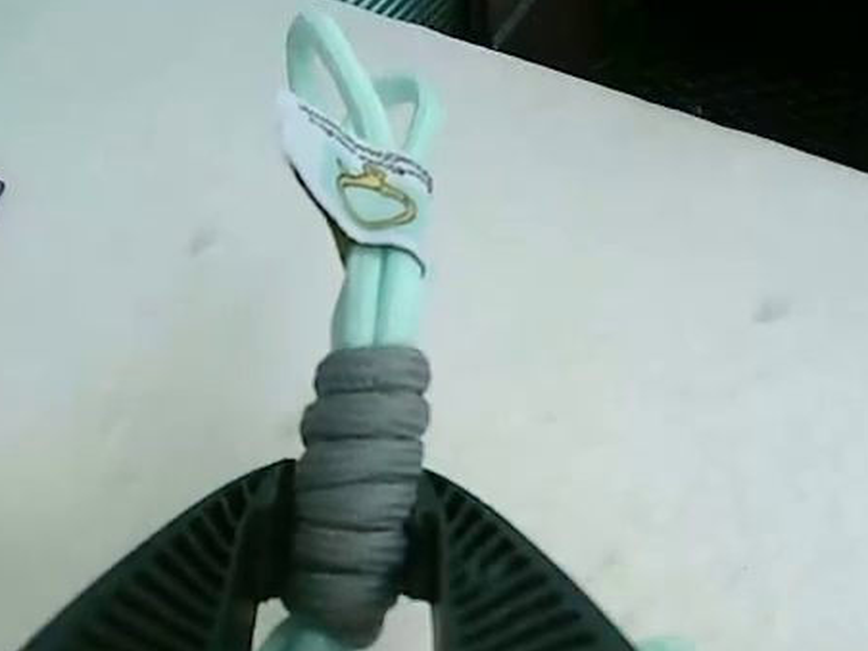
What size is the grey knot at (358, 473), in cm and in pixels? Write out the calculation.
True size ≈ 4.4 cm
Opposite edges: (338, 638), (374, 346)
Size in pixels = √((374 - 338)² + (638 - 346)²) = 294 px
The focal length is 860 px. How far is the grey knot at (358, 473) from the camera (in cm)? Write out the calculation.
Depth = focal length × true size / size in pixels = 860 × 4.4 / 294 = 12.9 cm
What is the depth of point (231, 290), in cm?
42.2
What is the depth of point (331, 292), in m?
0.42
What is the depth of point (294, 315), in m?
0.41
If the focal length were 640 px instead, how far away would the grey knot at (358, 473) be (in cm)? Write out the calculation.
Depth = focal length × true size / size in pixels = 640 × 4.4 / 294 = 9.6 cm
